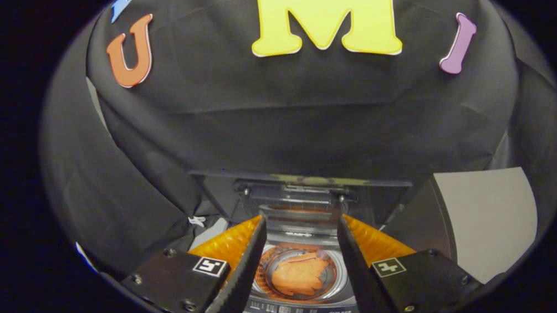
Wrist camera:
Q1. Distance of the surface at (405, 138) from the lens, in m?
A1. 0.523

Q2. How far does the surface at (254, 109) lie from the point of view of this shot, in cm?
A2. 50.0

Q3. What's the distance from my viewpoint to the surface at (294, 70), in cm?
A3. 39.2

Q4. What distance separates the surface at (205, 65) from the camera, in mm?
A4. 399

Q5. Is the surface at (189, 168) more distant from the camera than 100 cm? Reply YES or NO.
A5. NO.

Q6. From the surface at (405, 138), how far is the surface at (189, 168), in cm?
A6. 94.0

